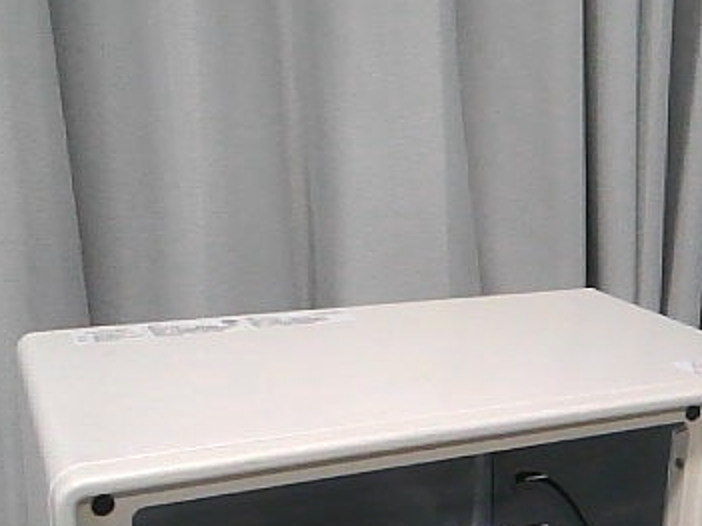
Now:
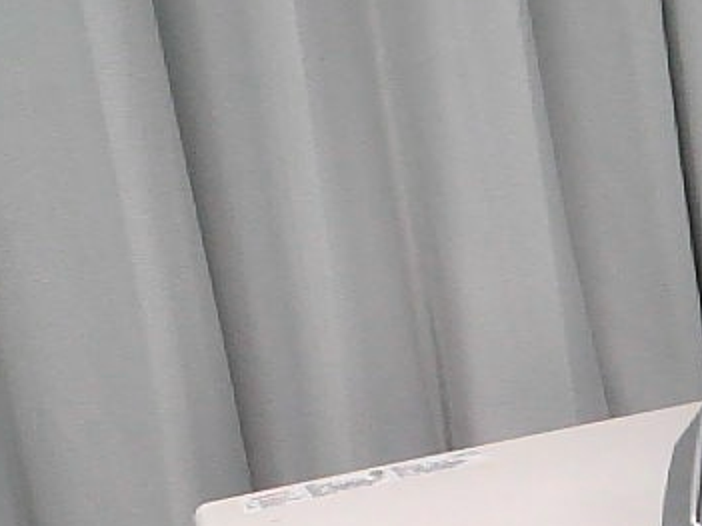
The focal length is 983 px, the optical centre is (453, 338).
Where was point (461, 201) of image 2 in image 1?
[349, 52]
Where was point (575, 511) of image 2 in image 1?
[436, 371]
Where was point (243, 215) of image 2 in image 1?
[104, 32]
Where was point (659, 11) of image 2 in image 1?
out of view
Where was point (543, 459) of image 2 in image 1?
[408, 325]
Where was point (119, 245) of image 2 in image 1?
out of view
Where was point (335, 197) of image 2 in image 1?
[210, 25]
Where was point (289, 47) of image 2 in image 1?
out of view
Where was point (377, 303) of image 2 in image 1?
[248, 152]
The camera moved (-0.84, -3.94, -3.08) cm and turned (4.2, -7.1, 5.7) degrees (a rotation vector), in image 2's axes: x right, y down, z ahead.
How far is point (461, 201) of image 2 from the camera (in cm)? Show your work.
Same point in image 1: (349, 52)
Lens distortion: small
With the camera's turn undone = (349, 52) rotated by (-4.2, 7.1, -5.7) degrees = (448, 136)
Disparity in y = 136 - 201 = -65 px
Pixels from centre = 136 - 338 = -202 px
Depth = (focal length × move down - pixels from centre × move ahead) / disparity = (983 × (-3.94) - (-202) × (-3.08)) / (-65) = (-3873.02 - 622.16) / (-65) = -4495.18 / (-65) = 69.2 cm
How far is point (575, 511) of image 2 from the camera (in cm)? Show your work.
Same point in image 1: (436, 371)
Lens distortion: small
With the camera's turn undone = (436, 371) rotated by (-4.2, 7.1, -5.7) degrees = (565, 439)
Disparity in y = 439 - 511 = -72 px
Pixels from centre = 439 - 338 = 101 px
Depth = (focal length × move down - pixels from centre × move ahead) / disparity = (983 × (-3.94) - 101 × (-3.08)) / (-72) = (-3873.02 - (-311.08)) / (-72) = -3561.94 / (-72) = 49.5 cm
